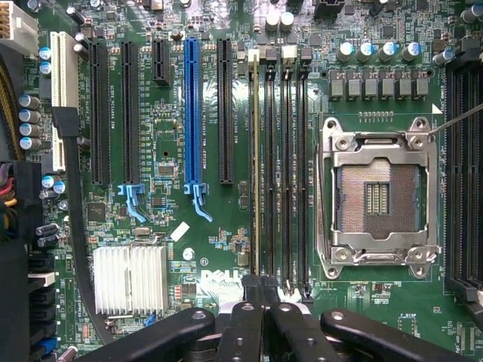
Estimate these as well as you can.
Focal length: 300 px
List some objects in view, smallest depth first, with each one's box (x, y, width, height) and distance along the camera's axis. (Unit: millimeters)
- white plastic connector: [281, 45, 16, 21], 170 mm
- white plastic connector: [248, 49, 12, 17], 170 mm
- black flat cable: [52, 107, 62, 238], 175 mm
- white plastic connector: [0, 1, 38, 57], 178 mm
- blue expansion slot: [184, 38, 29, 184], 179 mm
- white plastic connector: [50, 32, 29, 140], 180 mm
- white expansion slot: [50, 32, 16, 139], 182 mm
- black expansion slot: [121, 41, 19, 143], 184 mm
- black expansion slot: [152, 39, 19, 47], 185 mm
- black expansion slot: [445, 38, 38, 291], 186 mm
- black expansion slot: [297, 66, 12, 218], 188 mm
- black expansion slot: [217, 39, 17, 146], 189 mm
- black expansion slot: [281, 69, 13, 213], 189 mm
- black expansion slot: [264, 66, 13, 209], 189 mm
- black expansion slot: [89, 42, 21, 143], 190 mm
- green motherboard: [23, 0, 460, 360], 192 mm
- white plastic connector: [28, 272, 27, 15], 192 mm

